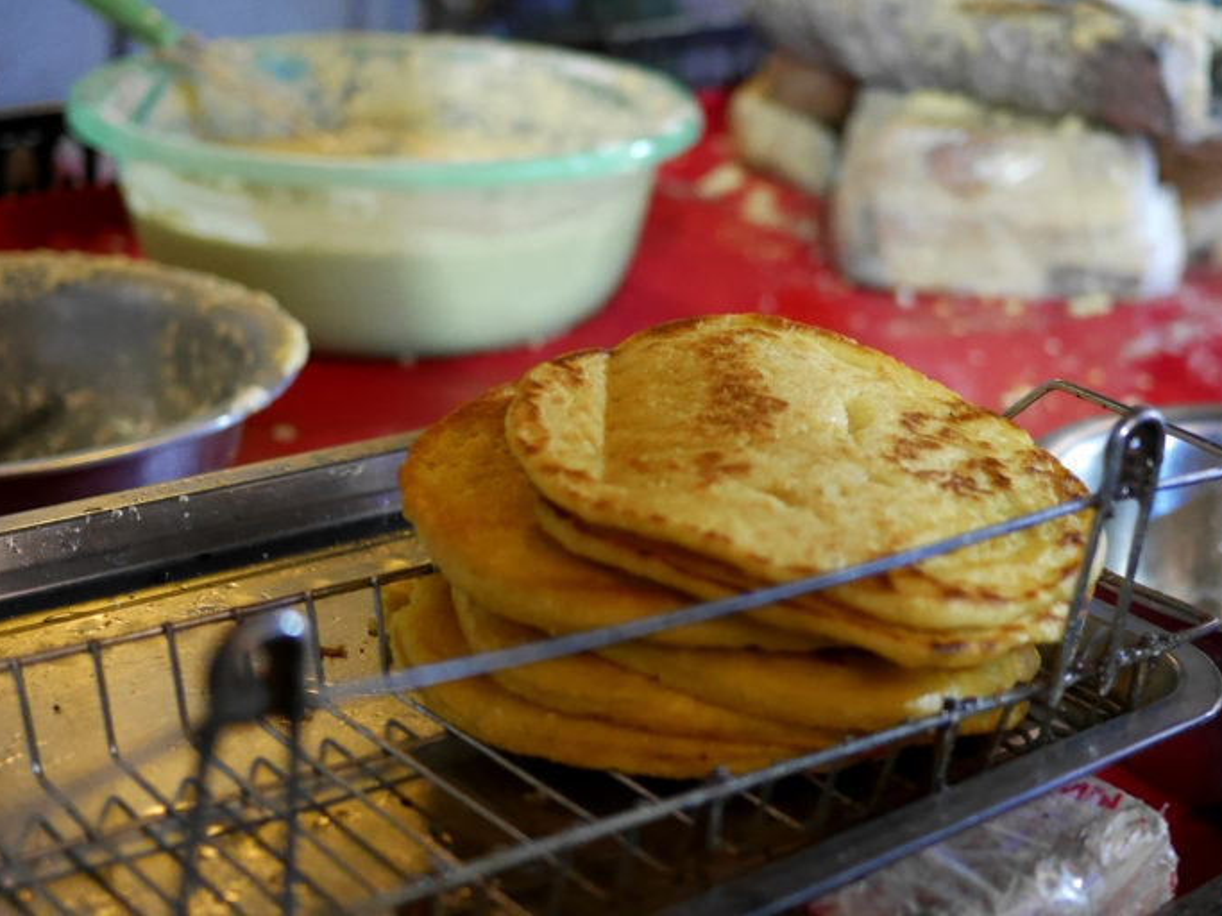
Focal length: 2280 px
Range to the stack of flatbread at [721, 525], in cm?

Its depth is about 58.7 centimetres.

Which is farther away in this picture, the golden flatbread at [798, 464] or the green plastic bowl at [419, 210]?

The farther one is the green plastic bowl.

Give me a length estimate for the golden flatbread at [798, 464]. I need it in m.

Somewhere around 0.161 metres.

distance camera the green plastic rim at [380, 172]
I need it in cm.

The camera is 99.7 centimetres from the green plastic rim at [380, 172].

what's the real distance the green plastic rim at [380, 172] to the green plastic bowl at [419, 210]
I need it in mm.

Looks like 29 millimetres.

